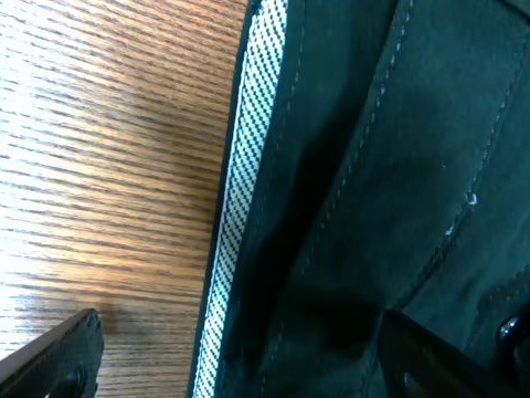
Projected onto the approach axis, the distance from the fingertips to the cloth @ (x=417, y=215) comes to 0.035 meters.
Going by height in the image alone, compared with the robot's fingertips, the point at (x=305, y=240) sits higher.
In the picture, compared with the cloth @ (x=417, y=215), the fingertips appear lower.
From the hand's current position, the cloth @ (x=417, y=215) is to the right.
